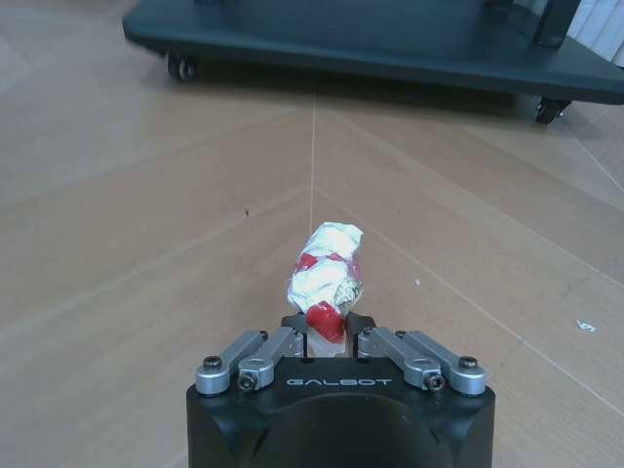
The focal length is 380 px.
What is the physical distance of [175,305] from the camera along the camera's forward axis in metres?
0.294

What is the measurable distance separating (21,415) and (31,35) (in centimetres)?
63.6

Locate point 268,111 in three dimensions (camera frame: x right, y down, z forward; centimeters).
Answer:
(-5.2, -17.2, 52.6)

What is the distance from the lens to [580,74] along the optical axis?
529mm

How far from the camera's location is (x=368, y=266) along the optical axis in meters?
0.342

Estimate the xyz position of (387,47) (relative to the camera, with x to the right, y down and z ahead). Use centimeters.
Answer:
(11.2, -26.0, 52.3)

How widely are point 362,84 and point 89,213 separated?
0.451m

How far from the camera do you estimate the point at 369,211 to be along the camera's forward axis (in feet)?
1.314

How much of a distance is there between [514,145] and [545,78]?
0.094 meters

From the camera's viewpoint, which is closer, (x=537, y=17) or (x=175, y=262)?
(x=175, y=262)

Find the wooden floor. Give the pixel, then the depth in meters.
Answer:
[147,224], 0.349 meters

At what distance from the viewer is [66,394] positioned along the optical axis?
23.8 centimetres

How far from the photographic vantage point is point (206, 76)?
57.7 cm

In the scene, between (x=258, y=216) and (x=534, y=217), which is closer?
(x=258, y=216)

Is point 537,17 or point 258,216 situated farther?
point 537,17

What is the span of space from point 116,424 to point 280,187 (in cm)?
26.2

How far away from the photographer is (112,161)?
0.408 meters

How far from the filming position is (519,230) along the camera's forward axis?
0.405 meters
